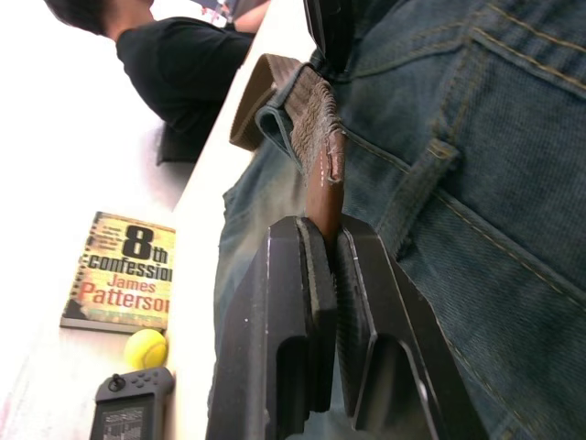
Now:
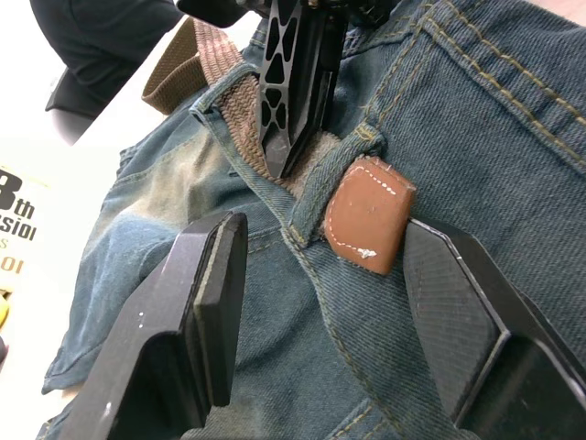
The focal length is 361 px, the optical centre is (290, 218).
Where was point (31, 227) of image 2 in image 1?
[168, 270]
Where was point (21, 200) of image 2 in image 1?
[156, 248]
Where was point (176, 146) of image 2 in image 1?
[269, 181]
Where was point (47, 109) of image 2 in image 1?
[157, 164]
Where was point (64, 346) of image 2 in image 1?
[215, 379]
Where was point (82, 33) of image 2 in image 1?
[171, 91]
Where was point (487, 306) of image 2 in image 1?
on the gripper
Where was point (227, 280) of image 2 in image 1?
on the gripper
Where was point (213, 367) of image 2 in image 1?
on the gripper
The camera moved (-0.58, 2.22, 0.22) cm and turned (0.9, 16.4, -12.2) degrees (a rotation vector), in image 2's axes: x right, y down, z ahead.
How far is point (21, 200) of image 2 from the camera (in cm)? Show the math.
In image 1: (156, 248)
Lens distortion: small
Corrected for the turn = (156, 248) rotated by (-0.9, -16.4, 12.2) degrees = (16, 213)
Parallax in y = 213 - 200 = 13 px
Pixels from centre = 213 - 218 = -5 px
Depth = (focal length · move down - pixels from centre · move ahead) / parallax = (361 · 2.22 - (-5) · 0.22) / 13 = (801.42 - (-1.1)) / 13 = 802.52 / 13 = 61.7 cm
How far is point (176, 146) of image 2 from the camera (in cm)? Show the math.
In image 1: (269, 181)
Lens distortion: small
Corrected for the turn = (269, 181) rotated by (-0.9, -16.4, 12.2) degrees = (170, 170)
Parallax in y = 170 - 146 = 24 px
Pixels from centre = 170 - 218 = -48 px
Depth = (focal length · move down - pixels from centre · move ahead) / parallax = (361 · 2.22 - (-48) · 0.22) / 24 = (801.42 - (-10.56)) / 24 = 811.98 / 24 = 33.8 cm
